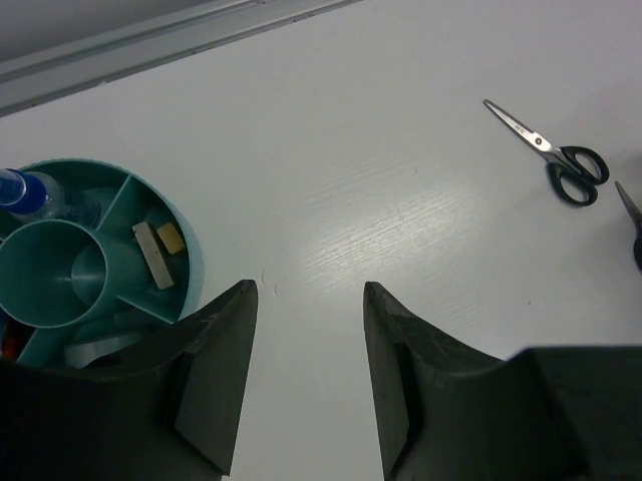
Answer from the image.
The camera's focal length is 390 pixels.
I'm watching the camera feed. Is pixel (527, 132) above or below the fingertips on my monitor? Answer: Above
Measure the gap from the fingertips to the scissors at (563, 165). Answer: 37.9 centimeters
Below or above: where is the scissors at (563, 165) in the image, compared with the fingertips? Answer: Above
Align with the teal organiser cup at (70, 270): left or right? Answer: Left
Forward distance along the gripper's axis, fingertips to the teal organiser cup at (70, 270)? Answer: 9.2 centimeters
